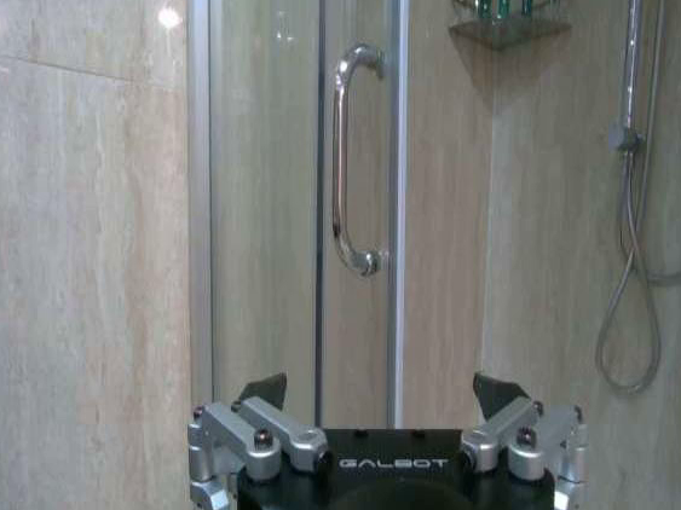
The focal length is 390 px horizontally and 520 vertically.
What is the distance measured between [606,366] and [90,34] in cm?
114.2

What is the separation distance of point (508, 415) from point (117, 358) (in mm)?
659

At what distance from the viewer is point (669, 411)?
0.791 meters

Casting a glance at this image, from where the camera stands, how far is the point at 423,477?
0.422ft

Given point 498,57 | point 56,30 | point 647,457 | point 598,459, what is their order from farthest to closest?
point 498,57
point 598,459
point 647,457
point 56,30

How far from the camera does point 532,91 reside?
105.3 centimetres

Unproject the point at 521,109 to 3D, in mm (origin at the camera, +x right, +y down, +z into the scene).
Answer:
(518, -312, 1082)

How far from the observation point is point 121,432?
65.8 cm

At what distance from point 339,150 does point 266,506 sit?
10.52 inches

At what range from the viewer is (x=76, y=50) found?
58.5cm

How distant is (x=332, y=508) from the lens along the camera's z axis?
11.8cm

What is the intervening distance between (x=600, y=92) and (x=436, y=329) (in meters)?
0.600

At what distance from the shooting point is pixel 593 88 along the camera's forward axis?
0.921 metres

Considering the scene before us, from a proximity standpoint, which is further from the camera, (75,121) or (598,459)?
(598,459)

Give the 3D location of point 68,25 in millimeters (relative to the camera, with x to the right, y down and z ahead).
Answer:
(-388, -246, 577)

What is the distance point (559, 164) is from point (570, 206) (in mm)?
87

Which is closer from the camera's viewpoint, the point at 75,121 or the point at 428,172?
the point at 75,121

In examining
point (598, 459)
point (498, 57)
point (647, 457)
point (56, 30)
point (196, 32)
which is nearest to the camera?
point (56, 30)

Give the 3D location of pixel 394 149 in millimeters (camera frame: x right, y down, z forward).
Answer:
(51, -73, 358)

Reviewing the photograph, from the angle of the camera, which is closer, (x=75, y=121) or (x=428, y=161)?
(x=75, y=121)

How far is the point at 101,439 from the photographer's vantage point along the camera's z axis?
64.2 cm

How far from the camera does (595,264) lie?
0.917m

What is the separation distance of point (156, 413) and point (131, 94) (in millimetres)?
398
